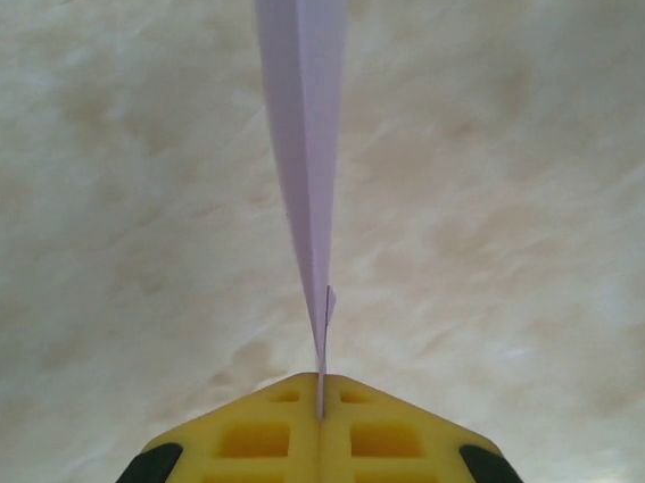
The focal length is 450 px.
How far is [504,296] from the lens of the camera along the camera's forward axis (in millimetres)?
284

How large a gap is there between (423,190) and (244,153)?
0.125 m

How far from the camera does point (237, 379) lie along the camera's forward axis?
267 millimetres

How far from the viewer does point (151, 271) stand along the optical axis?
28.3 cm

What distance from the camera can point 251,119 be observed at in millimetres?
312

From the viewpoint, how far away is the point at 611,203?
30.2cm

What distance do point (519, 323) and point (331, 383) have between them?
0.229 metres

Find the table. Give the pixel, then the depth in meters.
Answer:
(552, 185), 0.305 meters

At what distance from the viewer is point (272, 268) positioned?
285 mm

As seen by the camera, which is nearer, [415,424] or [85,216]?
[415,424]

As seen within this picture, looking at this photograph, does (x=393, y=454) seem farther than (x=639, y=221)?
No

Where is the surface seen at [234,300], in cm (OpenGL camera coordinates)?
(-5.5, -3.7, -27.9)

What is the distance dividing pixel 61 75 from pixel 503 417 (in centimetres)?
37.6

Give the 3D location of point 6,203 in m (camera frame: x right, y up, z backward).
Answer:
(-0.211, 0.025, -0.292)

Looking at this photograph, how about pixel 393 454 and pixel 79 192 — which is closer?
pixel 393 454

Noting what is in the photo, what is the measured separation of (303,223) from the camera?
30.6 cm

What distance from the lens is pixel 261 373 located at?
26.8 cm

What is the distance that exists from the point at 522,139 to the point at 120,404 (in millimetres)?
314

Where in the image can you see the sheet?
(305,128)
